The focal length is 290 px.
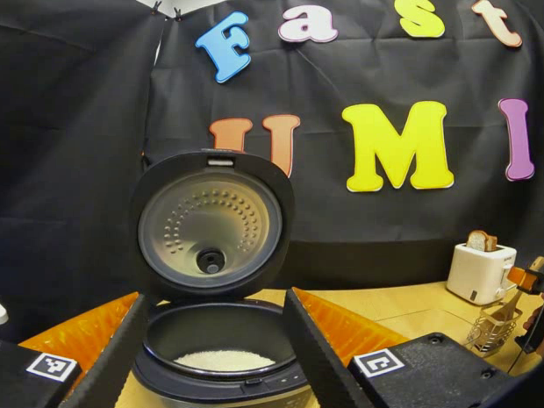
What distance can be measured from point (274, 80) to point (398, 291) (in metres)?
0.90

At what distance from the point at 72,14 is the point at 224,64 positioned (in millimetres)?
653

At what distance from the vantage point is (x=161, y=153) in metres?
0.99

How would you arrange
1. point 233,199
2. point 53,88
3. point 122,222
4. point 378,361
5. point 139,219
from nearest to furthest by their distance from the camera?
1. point 378,361
2. point 139,219
3. point 233,199
4. point 53,88
5. point 122,222

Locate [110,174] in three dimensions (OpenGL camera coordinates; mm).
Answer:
(-591, 117, -894)

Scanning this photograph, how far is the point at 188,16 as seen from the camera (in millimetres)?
992

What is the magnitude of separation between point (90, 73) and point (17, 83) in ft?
0.97

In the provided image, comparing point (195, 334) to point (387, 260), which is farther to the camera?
point (387, 260)

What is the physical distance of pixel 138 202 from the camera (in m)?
0.31

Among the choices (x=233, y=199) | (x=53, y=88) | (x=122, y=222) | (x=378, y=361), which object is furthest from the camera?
(x=122, y=222)

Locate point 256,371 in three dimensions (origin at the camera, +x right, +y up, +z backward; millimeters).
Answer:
(-5, -190, -232)

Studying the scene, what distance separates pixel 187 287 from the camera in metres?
0.38

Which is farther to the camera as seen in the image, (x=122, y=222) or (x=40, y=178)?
(x=122, y=222)

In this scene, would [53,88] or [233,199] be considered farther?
[53,88]

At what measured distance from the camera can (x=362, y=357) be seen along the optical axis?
0.257 ft

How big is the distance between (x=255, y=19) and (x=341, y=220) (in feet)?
3.05

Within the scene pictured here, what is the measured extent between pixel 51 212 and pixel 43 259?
0.626 ft

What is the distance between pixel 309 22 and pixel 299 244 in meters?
0.90

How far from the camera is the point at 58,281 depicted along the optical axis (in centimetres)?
73.3

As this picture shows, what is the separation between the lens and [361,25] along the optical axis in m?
0.76

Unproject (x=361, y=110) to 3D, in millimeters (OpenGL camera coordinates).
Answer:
(289, 313, -787)

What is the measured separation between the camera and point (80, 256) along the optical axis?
2.634ft

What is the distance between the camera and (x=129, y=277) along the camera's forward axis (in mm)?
962
